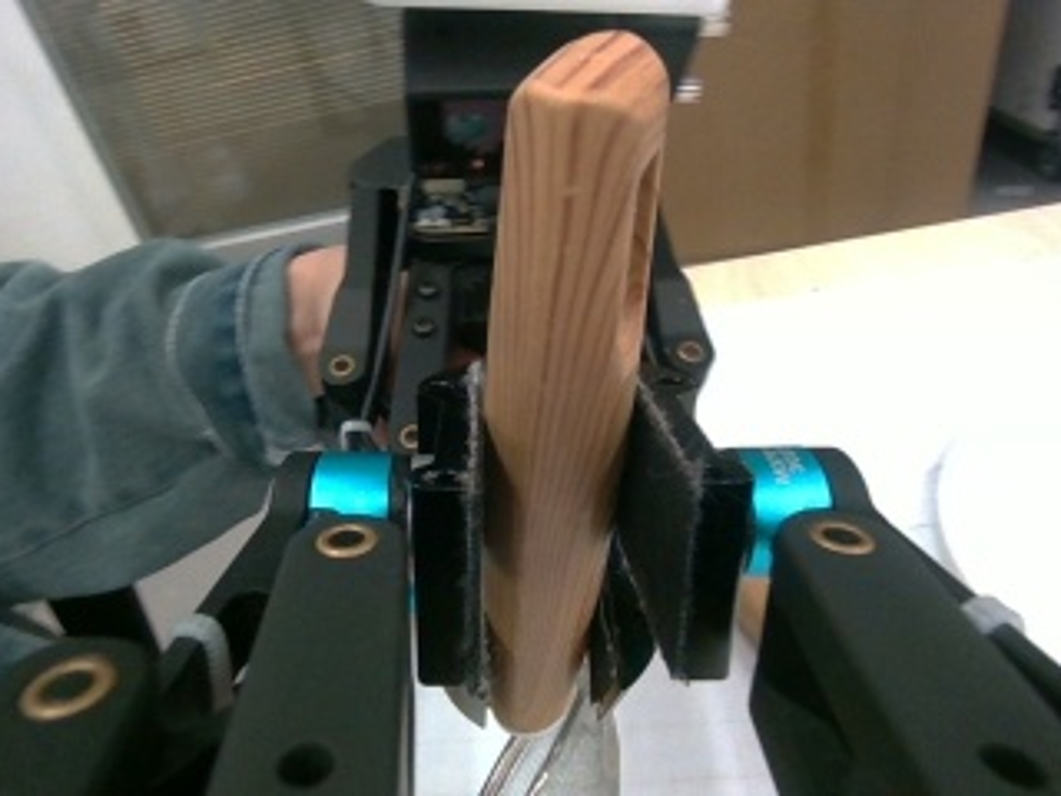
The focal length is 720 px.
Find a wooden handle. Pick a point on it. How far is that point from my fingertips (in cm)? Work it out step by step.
Where the fingertips would meet: pixel (531, 451), depth ≈ 11.2 cm
Wooden handle: pixel (588, 107), depth ≈ 7.2 cm
Ahead = object depth - fingertip depth = 7.2 - 11.2 = -4.0 cm
Right of the fingertips ≈ 0.3 cm
Down from the fingertips ≈ -3.7 cm
Straight-line distance = √(ahead² + right² + down²) = √((-4.0)² + 0.3² + (-3.7)²) = 5.5 cm
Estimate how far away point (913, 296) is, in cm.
43.9
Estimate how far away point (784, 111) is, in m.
1.663
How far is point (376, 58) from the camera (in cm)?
237.9
